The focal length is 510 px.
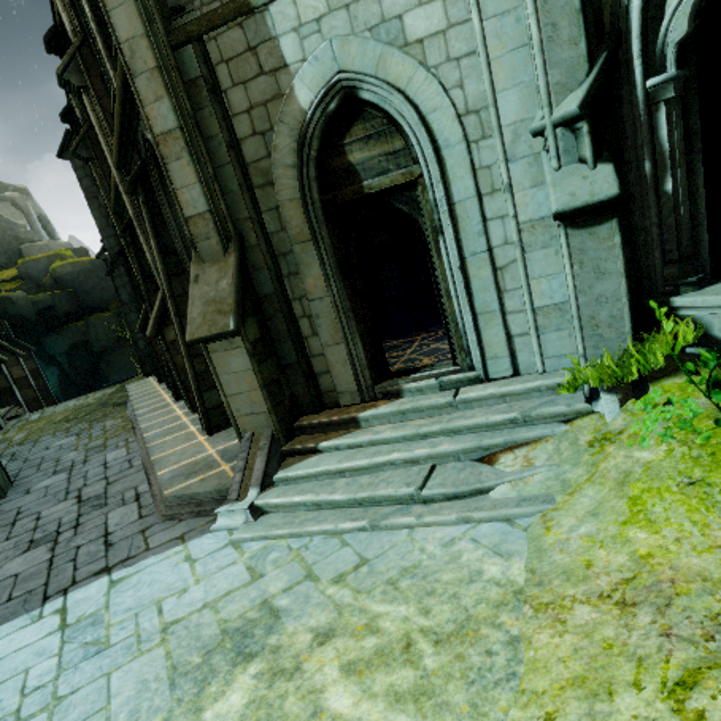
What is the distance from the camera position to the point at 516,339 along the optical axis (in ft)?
21.5

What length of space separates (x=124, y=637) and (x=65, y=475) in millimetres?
7711

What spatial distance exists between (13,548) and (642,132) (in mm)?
10088

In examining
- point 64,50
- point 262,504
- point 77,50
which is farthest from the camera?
point 64,50

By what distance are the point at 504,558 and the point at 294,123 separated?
5.63m

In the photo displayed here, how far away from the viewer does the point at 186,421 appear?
1167 centimetres

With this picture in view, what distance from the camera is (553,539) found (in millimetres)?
4126

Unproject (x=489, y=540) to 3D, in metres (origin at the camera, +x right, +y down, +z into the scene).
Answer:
(1.21, 1.69, 4.50)

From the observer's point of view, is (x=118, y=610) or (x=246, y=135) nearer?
(x=118, y=610)

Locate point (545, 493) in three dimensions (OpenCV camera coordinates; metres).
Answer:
(1.87, 1.35, 4.87)

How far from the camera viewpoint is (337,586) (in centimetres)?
452

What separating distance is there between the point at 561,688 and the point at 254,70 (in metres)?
7.12

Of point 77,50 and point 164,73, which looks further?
point 77,50

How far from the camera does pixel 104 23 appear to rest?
8.95 metres

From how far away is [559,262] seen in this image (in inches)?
240

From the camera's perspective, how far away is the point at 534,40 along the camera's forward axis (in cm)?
529

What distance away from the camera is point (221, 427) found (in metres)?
9.93

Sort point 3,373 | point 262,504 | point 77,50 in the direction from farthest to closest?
point 3,373, point 77,50, point 262,504

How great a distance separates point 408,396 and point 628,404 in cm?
292

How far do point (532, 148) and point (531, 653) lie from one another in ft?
17.0

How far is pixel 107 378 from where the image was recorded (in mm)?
43293

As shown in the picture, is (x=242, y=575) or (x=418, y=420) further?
(x=418, y=420)

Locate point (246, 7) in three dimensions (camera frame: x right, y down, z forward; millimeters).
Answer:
(-1279, -4063, 6519)
